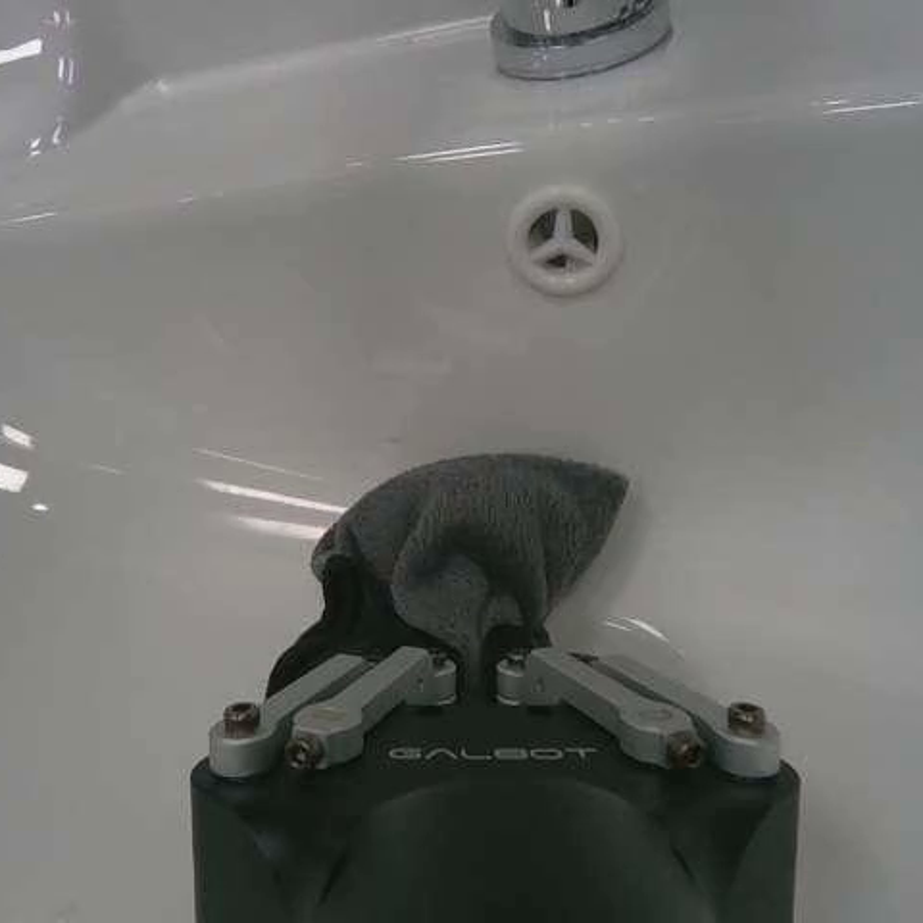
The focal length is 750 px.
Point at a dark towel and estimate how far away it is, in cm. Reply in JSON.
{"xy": [458, 556], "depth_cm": 17.9}
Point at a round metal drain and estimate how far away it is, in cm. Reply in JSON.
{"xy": [564, 241], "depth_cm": 18.9}
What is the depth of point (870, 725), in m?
0.172
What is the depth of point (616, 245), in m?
0.186
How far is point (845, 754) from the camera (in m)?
0.172
